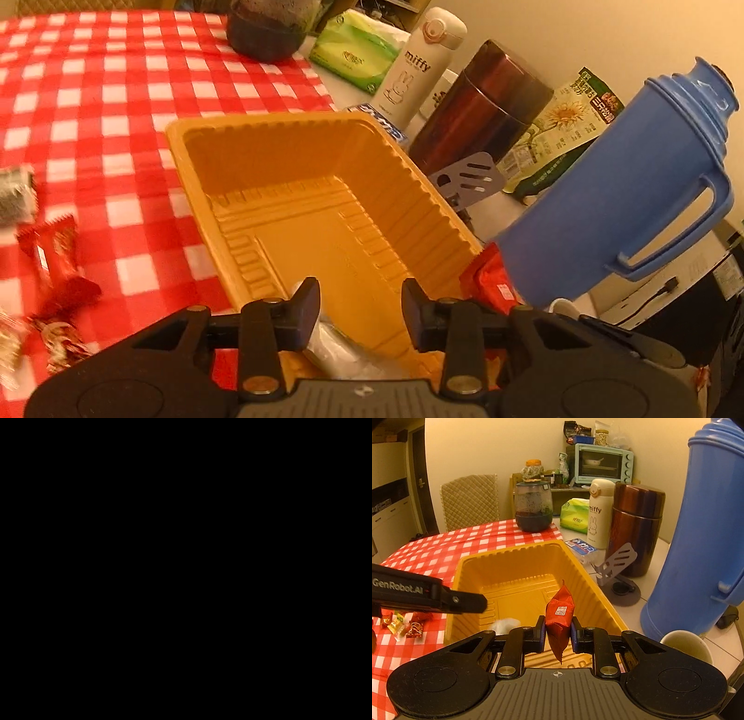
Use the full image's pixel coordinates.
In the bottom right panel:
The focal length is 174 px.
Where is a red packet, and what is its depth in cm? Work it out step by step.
Pixel: (559, 620)
Edges: (544, 619), (571, 623)
Span in pixels = √((571 - 544)² + (623 - 619)²) = 27 px
Physical span ≈ 1.9 cm
Distance from the camera = focal length · physical span / span in pixels = 174 · 1.9 / 27 = 12.2 cm
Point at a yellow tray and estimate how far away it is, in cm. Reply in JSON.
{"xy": [520, 551], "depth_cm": 32.9}
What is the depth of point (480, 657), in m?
0.064
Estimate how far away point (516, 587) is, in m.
0.328
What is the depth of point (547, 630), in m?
0.119
